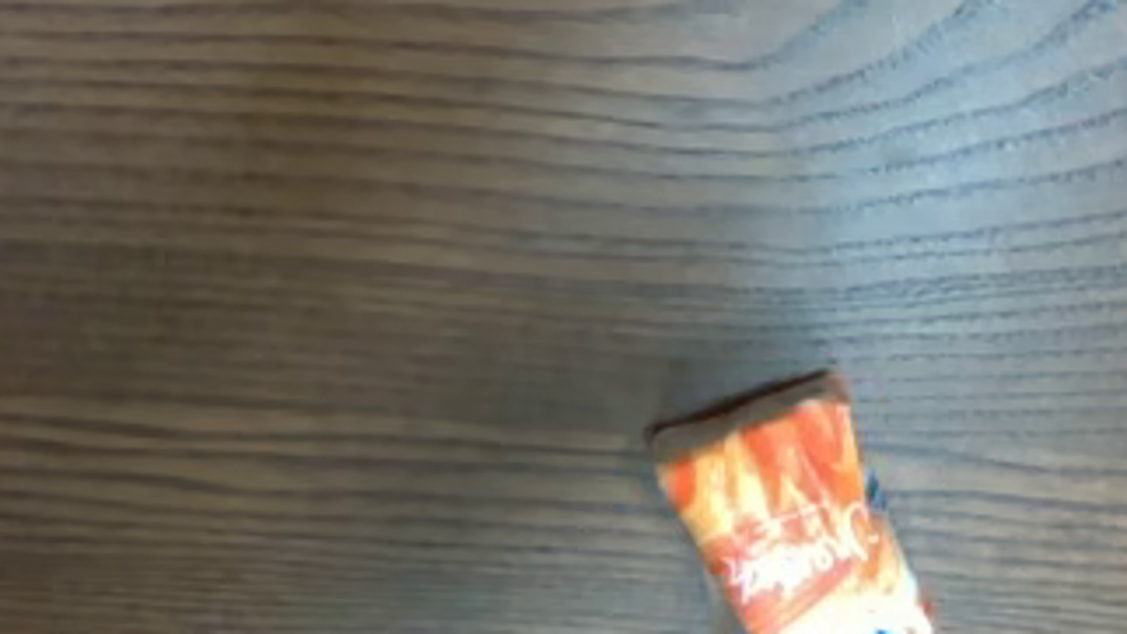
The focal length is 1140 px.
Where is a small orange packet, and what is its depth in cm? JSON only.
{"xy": [761, 467], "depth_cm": 27.5}
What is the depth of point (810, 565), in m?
0.277
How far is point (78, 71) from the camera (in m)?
0.281
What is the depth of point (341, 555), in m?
0.302
